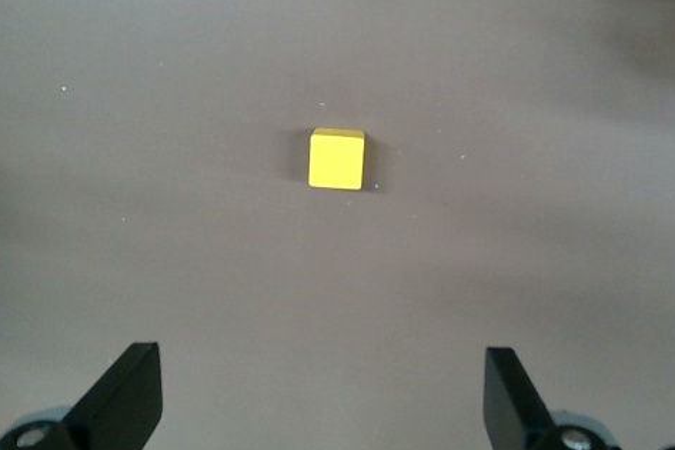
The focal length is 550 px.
[request] Measure the gap from the fingertips to the block located at (334, 160).
A: 0.531 m
B: 0.360 m
C: 0.165 m
D: 0.244 m
[reply] B
